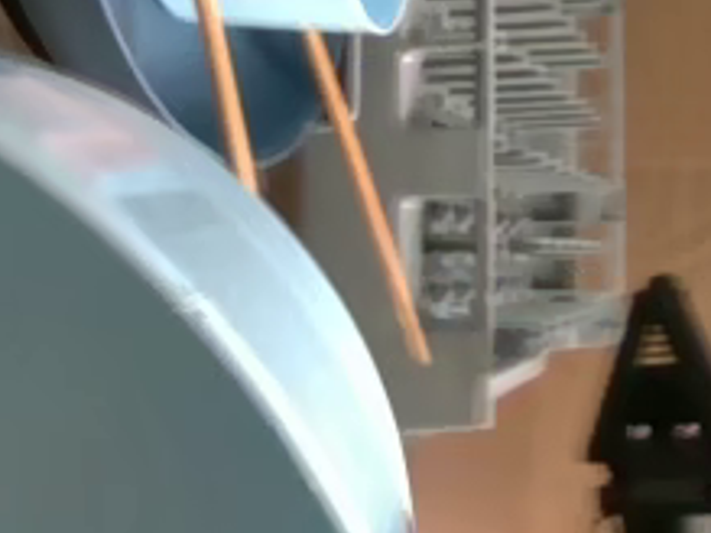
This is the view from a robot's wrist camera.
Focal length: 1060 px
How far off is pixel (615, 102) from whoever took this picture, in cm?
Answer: 93.6
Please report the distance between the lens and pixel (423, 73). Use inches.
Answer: 19.6
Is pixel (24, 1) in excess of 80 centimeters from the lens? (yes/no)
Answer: no
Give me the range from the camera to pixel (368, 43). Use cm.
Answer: 50.3
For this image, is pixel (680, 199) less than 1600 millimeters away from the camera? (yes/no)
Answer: yes
